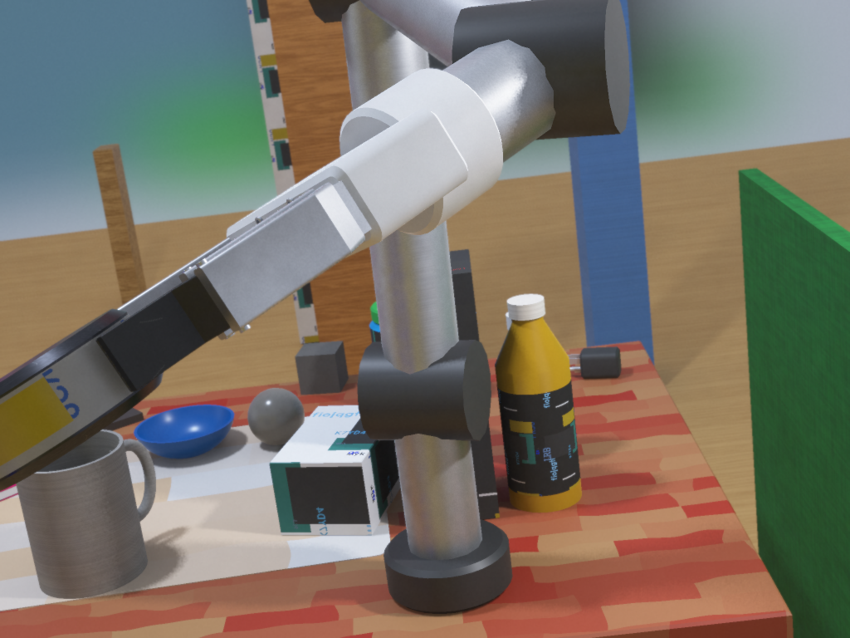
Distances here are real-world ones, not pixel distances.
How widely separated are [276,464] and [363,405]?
18.9 centimetres

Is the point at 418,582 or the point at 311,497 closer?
the point at 418,582

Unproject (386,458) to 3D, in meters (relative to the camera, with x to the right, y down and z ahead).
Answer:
(-0.033, 0.120, 1.112)

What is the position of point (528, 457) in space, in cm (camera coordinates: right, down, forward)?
(8.5, 11.3, 105.8)

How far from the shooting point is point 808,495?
1279mm

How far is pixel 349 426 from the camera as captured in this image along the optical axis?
1.125m

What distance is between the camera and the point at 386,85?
2.774 ft

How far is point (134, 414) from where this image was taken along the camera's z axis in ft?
4.610

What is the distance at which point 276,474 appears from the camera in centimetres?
106.9

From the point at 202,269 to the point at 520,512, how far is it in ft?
2.112

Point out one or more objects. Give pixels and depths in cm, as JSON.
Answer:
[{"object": "ball", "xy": [276, 415], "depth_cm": 125.5}, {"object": "charger", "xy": [598, 362], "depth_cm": 134.8}]

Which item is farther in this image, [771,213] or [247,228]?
[771,213]

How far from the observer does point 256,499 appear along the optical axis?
1.165 metres

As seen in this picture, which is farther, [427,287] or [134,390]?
[427,287]

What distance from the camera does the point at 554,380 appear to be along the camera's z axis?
104.0 centimetres

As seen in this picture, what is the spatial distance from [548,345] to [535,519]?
145 mm

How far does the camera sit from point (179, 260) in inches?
197.85

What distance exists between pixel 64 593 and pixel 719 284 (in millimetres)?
3055
